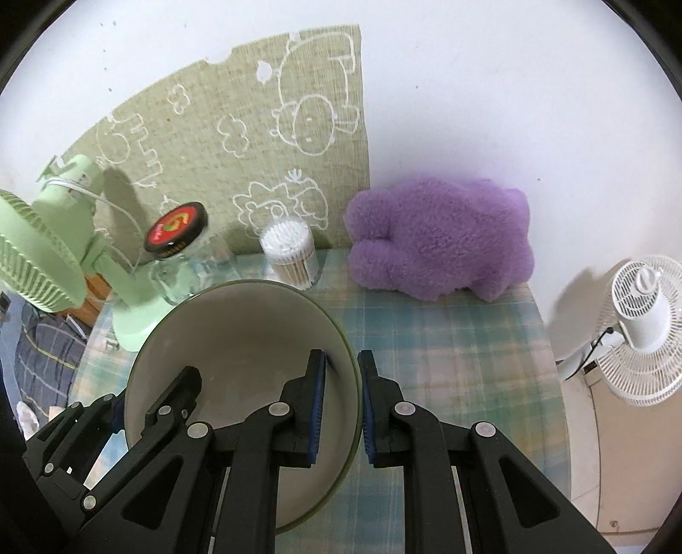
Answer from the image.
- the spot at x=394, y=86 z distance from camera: 19.6 centimetres
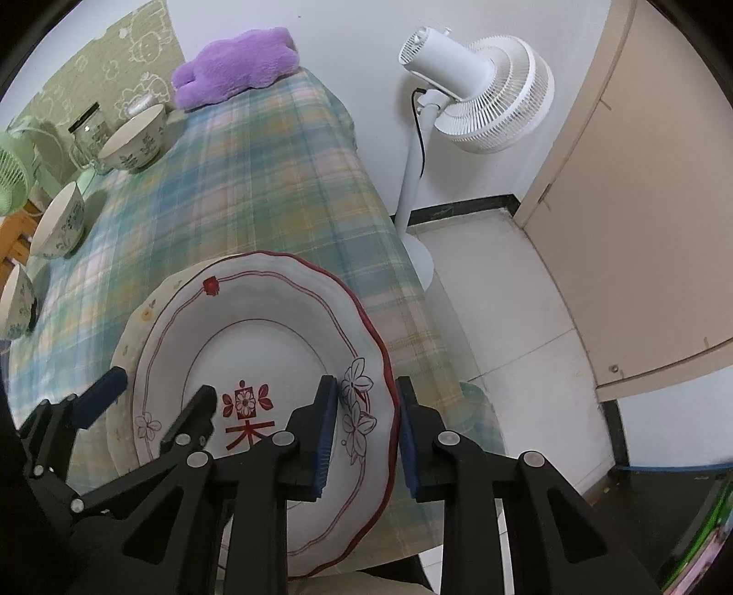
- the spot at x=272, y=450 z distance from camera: 6.9 centimetres
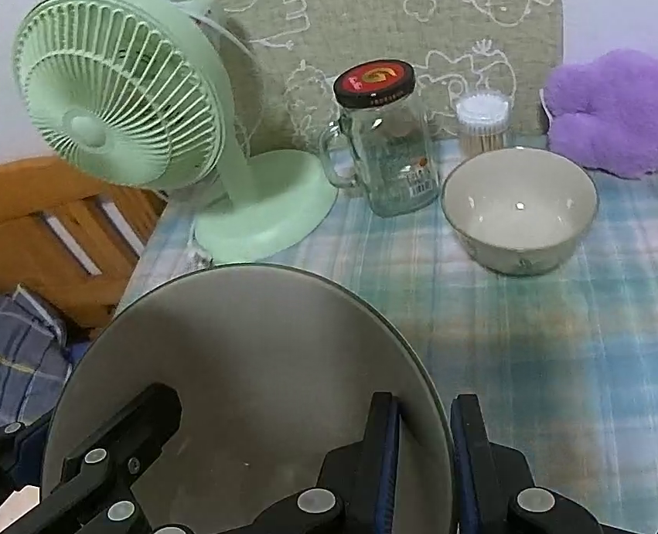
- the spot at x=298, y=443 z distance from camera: 15.7 centimetres
